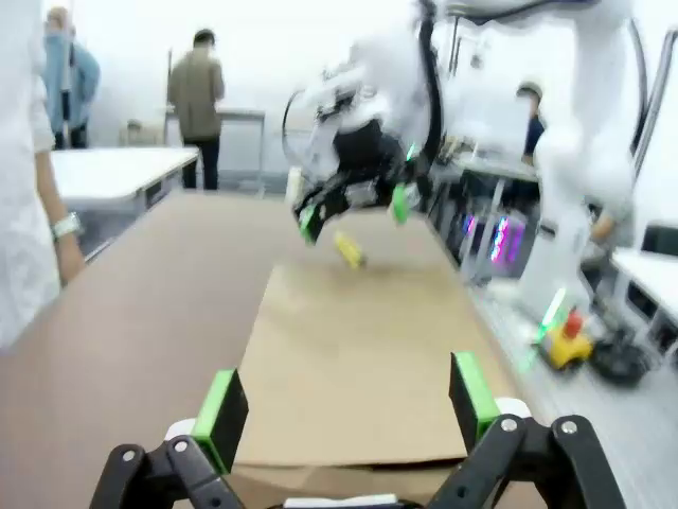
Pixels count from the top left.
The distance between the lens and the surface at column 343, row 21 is 3348 millimetres.
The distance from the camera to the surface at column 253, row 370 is 257 millimetres.
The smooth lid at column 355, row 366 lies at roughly 270 millimetres from the camera.
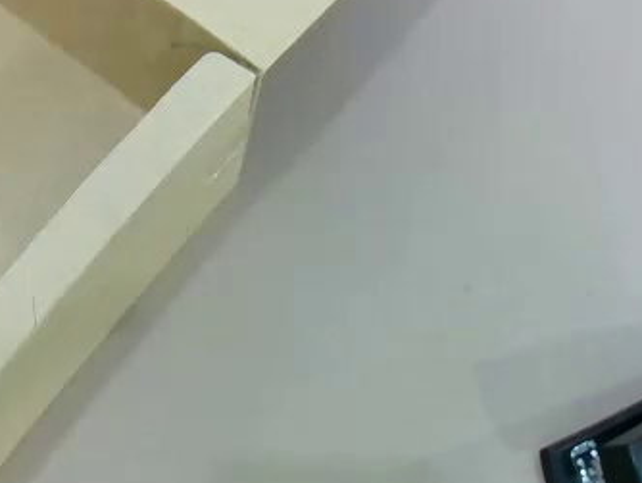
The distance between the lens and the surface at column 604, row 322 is 293 millimetres.
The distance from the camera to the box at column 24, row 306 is 168 millimetres.
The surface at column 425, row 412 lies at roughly 267 millimetres from the camera.
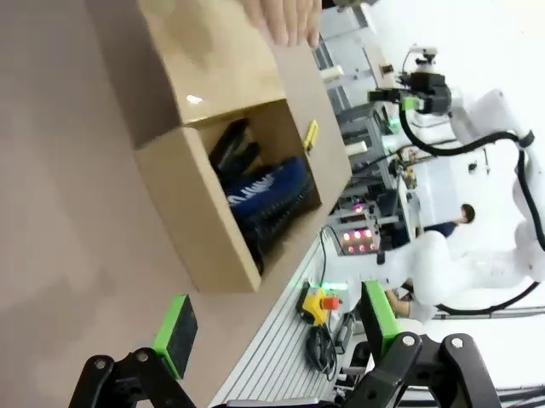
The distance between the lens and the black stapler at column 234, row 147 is 436 millimetres.
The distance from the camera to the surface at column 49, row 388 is 180 millimetres.
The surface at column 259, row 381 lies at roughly 622 millimetres from the camera.
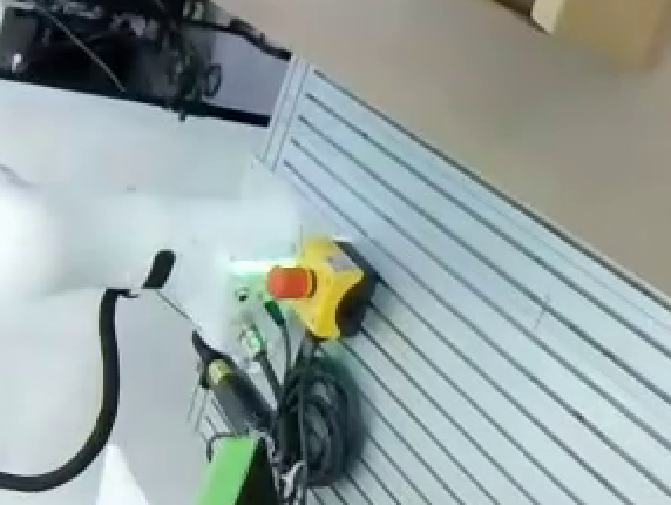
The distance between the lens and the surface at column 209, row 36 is 3041 millimetres.
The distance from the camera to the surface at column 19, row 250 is 768 millimetres.
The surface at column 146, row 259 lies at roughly 902 millimetres from the camera.
